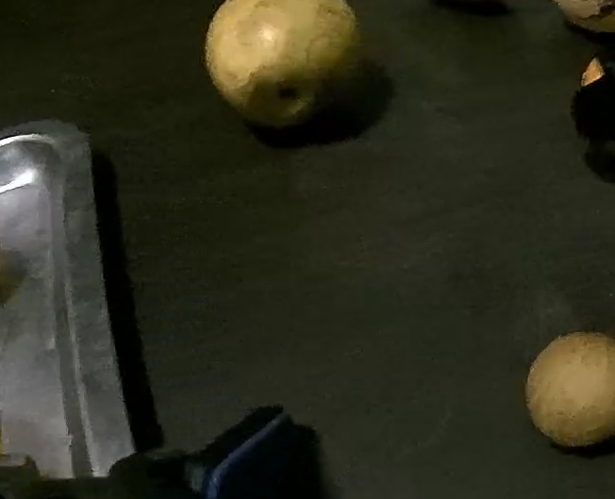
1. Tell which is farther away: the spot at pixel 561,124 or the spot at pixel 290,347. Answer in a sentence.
Of the spot at pixel 561,124 and the spot at pixel 290,347, the more distant from the viewpoint is the spot at pixel 561,124.
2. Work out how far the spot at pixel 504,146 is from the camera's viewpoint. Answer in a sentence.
The camera sees the spot at pixel 504,146 at a depth of 236 mm.
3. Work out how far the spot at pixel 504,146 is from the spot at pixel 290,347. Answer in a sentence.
distance from the spot at pixel 504,146 to the spot at pixel 290,347 is roughly 107 mm
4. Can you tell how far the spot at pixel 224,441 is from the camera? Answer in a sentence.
The photo places the spot at pixel 224,441 at a depth of 127 mm.
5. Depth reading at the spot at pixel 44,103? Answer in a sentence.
The spot at pixel 44,103 is at a depth of 297 mm.
